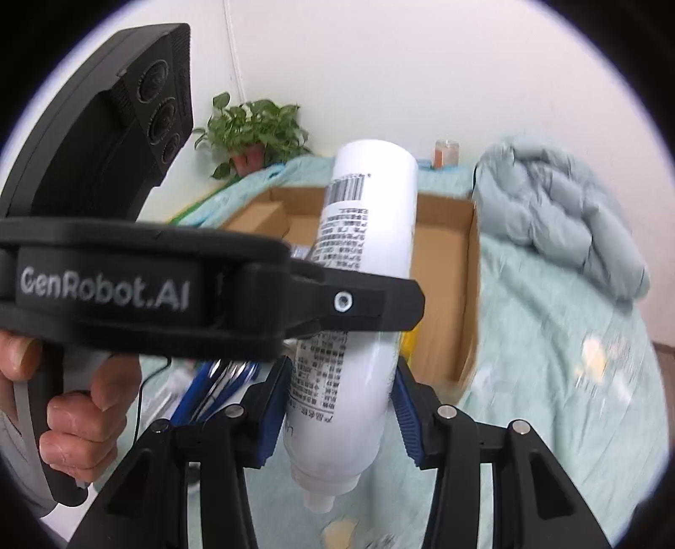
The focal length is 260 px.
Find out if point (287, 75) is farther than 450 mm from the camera Yes
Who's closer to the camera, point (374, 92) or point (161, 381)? Point (161, 381)
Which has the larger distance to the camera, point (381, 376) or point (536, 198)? Point (536, 198)
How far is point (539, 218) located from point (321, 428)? 491 mm
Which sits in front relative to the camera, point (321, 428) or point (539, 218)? Point (321, 428)
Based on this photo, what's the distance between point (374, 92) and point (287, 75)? 370 mm
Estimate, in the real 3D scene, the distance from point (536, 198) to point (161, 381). 704 mm
